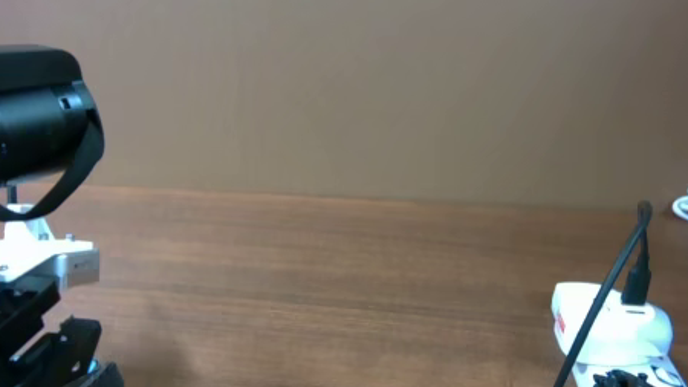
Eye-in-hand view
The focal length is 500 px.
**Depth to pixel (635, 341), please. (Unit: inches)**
Roughly 12.3 in

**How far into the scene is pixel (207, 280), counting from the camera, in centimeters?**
Roughly 47.0 cm

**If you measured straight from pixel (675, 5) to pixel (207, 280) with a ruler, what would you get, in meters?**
Roughly 0.557 m

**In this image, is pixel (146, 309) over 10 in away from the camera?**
Yes

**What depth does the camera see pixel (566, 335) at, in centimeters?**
Roughly 36.2 cm

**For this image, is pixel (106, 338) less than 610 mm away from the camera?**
Yes

